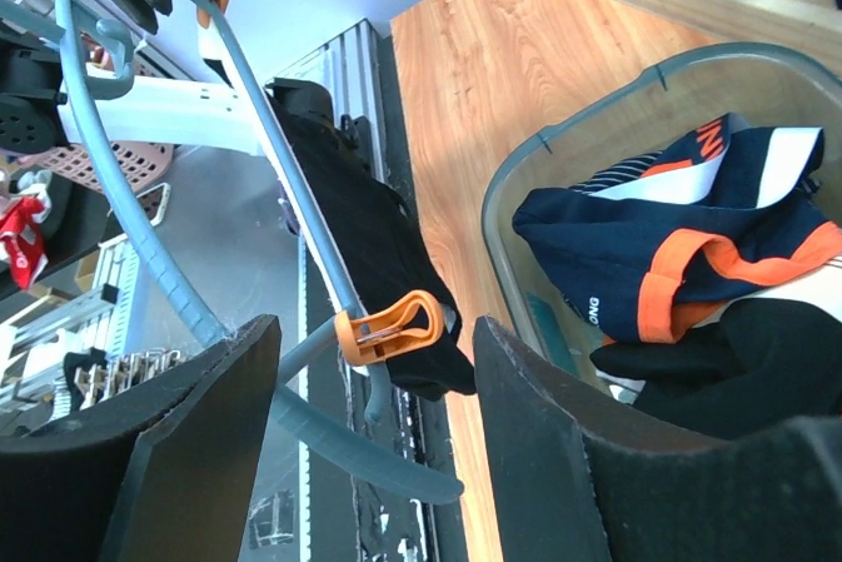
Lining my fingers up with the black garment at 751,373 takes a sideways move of 185 millimeters to the right.
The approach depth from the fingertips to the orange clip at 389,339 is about 8 millimeters.
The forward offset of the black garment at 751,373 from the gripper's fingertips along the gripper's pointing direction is 50 millimeters.
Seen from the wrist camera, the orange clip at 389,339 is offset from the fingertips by 3 millimeters to the right.
